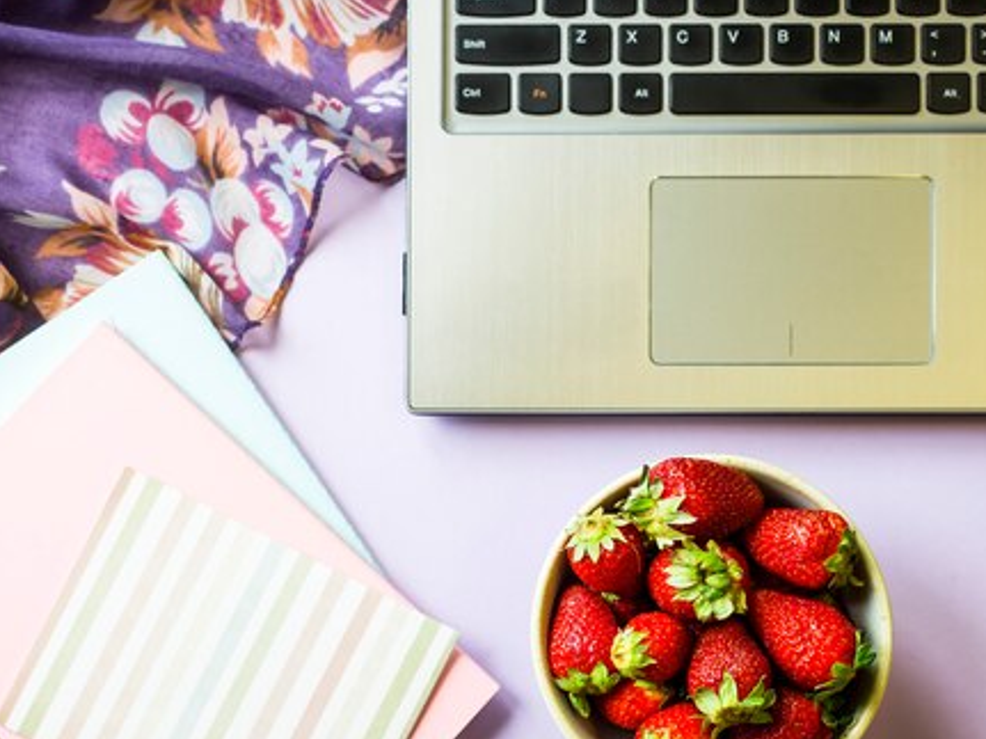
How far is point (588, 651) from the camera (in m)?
0.524
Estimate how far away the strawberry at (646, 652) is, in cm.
51.4
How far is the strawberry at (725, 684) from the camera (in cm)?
50.9
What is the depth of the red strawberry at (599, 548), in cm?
51.9
